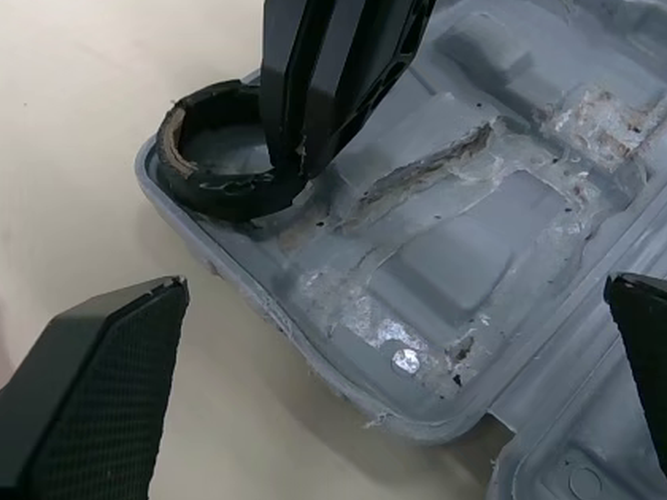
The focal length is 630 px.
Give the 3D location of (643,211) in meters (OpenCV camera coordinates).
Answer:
(0.094, -0.012, 0.189)

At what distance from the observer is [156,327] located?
9.1 centimetres

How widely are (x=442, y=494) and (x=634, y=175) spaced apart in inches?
4.66

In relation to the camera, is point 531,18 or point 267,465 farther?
point 531,18

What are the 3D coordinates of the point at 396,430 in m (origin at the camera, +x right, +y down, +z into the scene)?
(0.014, 0.041, 0.143)

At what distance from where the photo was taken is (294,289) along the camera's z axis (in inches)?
7.29

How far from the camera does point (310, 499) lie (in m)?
0.168

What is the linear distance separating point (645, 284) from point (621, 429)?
7.6 cm

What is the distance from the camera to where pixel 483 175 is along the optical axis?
21.2 centimetres

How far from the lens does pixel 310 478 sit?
0.171m

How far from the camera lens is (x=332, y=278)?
7.33 inches

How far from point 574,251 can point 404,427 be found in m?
0.088

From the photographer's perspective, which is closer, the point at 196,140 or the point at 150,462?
the point at 150,462

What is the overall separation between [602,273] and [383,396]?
7.0cm

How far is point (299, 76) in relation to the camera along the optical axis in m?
0.155

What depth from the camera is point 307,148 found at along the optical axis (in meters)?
0.164

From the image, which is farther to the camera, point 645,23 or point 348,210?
point 645,23
